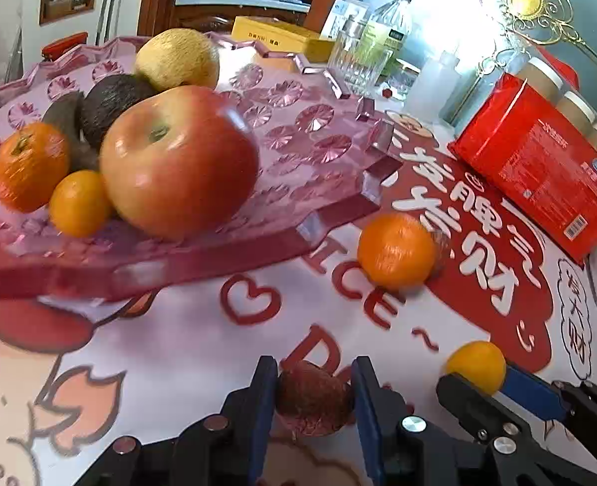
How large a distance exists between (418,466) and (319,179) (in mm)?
138

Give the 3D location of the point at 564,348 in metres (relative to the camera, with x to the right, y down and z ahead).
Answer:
(0.268, 0.093, 0.208)

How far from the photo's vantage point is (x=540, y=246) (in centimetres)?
32.1

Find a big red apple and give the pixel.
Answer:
(179, 160)

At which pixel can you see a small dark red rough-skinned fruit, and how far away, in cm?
(313, 402), 9.9 cm

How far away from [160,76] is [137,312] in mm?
148

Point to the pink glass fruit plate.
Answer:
(342,194)

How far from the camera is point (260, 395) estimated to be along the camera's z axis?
88mm

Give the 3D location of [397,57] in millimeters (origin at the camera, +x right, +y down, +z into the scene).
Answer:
(172, -348, 468)

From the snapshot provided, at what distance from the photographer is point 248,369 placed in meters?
0.128

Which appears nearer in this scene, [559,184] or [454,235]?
[454,235]

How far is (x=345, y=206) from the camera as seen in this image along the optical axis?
106mm

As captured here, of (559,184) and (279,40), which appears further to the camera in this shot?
(279,40)

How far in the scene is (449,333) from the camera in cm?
17.5

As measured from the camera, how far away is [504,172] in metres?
0.342

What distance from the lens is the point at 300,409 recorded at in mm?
99

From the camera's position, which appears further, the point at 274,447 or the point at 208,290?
the point at 208,290

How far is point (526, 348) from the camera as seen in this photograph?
7.44 inches

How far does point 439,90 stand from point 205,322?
478 mm

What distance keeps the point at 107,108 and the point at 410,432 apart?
0.714 feet
